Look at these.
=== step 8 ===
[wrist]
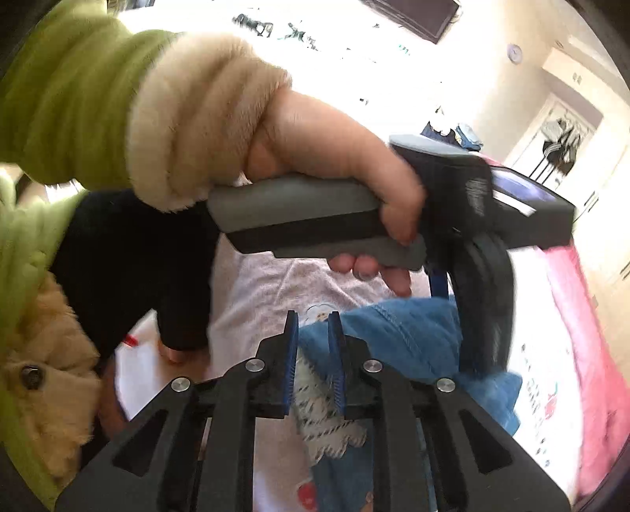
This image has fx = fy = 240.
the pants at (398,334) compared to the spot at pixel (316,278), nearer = pants at (398,334)
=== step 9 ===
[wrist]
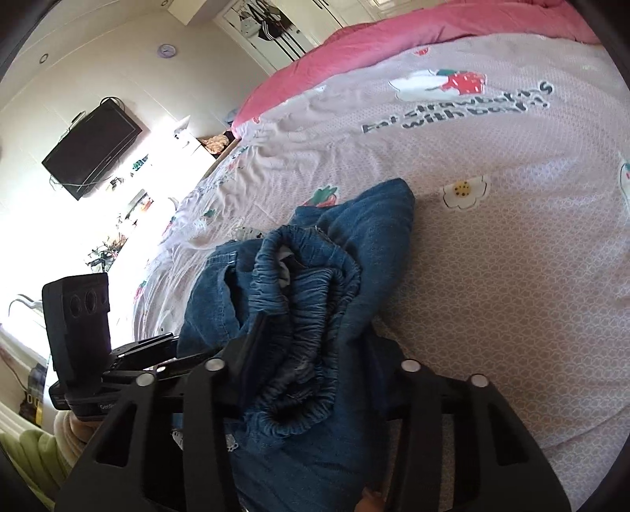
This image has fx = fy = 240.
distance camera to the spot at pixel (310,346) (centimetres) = 10.8
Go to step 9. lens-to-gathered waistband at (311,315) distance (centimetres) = 11.4
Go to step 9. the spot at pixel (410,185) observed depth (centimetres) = 17.3
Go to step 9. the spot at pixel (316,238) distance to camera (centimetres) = 13.3
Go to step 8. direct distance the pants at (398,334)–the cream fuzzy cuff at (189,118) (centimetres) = 18.0
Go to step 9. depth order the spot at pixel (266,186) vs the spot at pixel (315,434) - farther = spot at pixel (266,186)
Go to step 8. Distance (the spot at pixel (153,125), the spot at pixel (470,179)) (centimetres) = 12.7
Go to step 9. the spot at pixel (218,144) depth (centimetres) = 166.7
